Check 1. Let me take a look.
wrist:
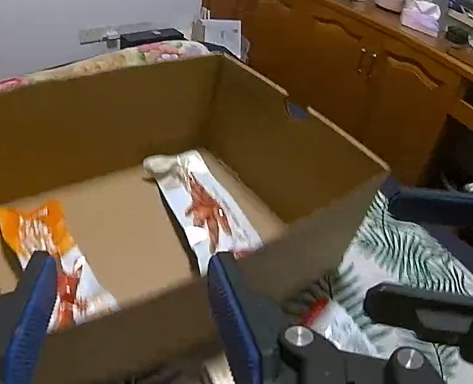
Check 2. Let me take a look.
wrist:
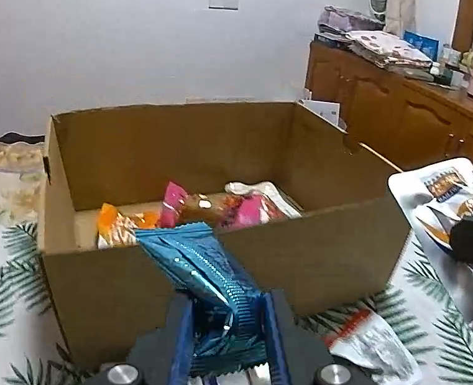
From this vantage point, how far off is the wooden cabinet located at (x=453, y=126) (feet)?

4.3 ft

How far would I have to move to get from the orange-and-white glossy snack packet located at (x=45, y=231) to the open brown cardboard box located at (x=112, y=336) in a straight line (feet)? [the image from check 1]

0.6 ft

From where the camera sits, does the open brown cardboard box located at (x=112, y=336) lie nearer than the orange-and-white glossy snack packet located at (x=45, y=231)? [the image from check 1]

yes

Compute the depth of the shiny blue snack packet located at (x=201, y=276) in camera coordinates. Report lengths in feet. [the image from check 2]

0.4 ft

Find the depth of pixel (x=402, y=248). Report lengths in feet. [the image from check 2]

1.1 ft

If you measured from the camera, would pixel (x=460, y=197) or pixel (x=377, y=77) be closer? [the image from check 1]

pixel (x=460, y=197)

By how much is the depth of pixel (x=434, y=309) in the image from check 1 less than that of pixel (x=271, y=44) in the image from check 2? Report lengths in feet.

6.1 ft

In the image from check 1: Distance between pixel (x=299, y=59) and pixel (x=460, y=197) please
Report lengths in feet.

5.1 ft

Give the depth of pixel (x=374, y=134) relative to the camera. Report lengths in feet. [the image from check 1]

4.8 ft

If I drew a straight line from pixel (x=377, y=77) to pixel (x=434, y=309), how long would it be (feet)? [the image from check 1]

4.6 ft

